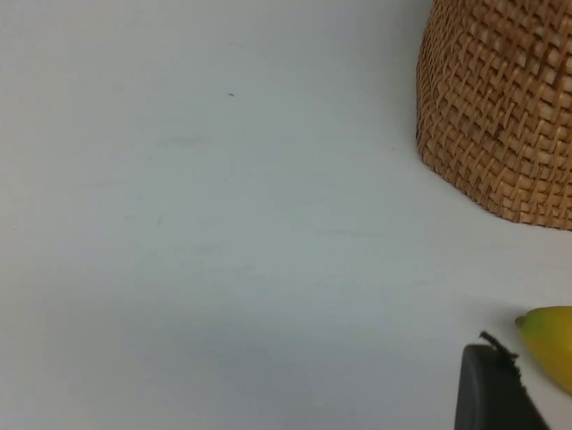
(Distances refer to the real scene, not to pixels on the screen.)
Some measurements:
Could you work out the distance between point (365, 64) and point (56, 320)? No need to be exact. 10in
point (541, 83) vs point (365, 64), which is further away Point (365, 64)
Pick the nearer of point (186, 7) and point (204, 261). Point (204, 261)
